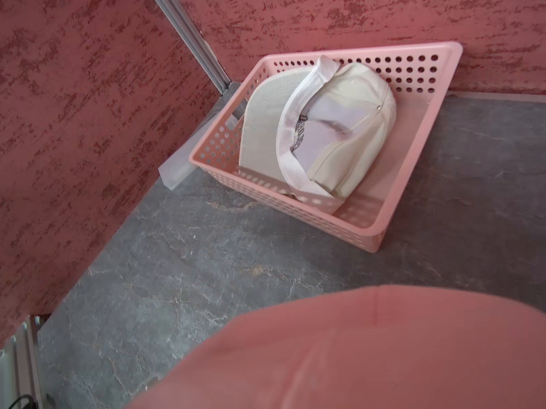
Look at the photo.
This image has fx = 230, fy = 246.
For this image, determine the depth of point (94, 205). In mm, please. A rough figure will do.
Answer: Roughly 582 millimetres.
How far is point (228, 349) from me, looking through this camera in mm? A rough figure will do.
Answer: Roughly 76 millimetres.
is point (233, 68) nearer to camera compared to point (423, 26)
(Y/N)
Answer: N.
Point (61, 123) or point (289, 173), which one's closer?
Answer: Point (289, 173).
